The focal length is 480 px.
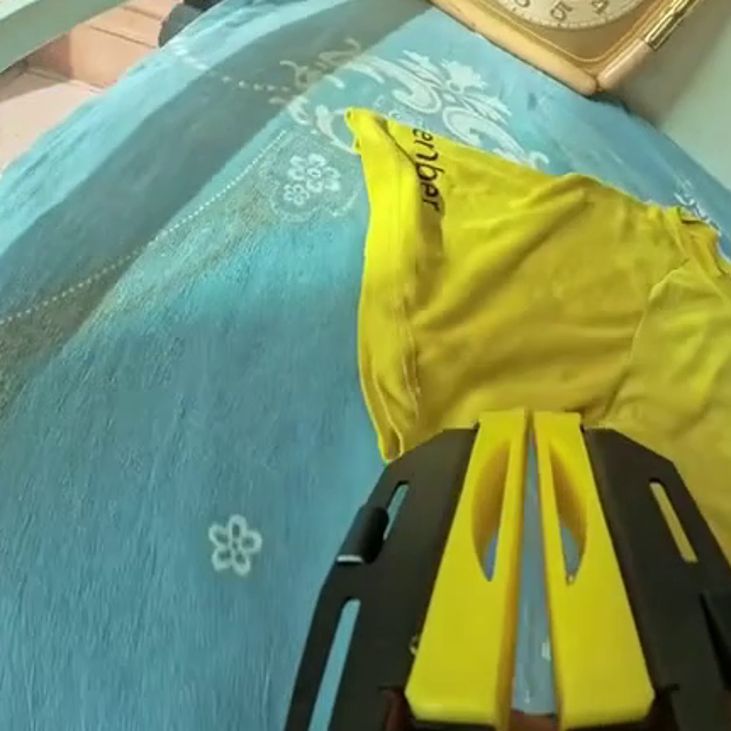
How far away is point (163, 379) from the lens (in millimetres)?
253

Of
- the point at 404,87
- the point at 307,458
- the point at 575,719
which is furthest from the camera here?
the point at 404,87

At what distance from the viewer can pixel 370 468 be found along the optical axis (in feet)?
0.839

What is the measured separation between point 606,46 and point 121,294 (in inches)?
30.96

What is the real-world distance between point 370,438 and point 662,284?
1.204ft

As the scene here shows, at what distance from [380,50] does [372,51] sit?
0.053 ft

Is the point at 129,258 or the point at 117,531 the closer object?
the point at 117,531

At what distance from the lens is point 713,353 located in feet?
1.337

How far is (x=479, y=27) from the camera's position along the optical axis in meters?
0.655

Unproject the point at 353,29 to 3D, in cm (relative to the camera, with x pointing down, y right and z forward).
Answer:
(-39.9, -4.4, 51.7)

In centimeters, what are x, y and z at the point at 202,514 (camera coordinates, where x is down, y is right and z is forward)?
(6.7, -8.1, 22.2)

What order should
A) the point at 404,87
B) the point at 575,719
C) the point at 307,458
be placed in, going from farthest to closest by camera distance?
the point at 404,87
the point at 307,458
the point at 575,719

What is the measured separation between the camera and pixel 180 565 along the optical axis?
20.7 centimetres

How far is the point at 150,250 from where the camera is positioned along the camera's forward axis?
29.0cm

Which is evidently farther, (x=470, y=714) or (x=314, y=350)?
(x=314, y=350)

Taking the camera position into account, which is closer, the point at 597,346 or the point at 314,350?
the point at 314,350

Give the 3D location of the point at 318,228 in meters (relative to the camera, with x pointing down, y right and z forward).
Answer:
(-0.096, -0.036, 0.340)

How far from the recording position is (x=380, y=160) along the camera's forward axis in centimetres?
37.3

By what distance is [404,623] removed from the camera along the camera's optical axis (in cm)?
7.0

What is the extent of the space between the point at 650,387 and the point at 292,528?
29.8 cm

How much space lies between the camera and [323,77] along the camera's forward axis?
44.1 cm

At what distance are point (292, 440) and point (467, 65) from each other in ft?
1.848

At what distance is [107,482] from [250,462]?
72 millimetres
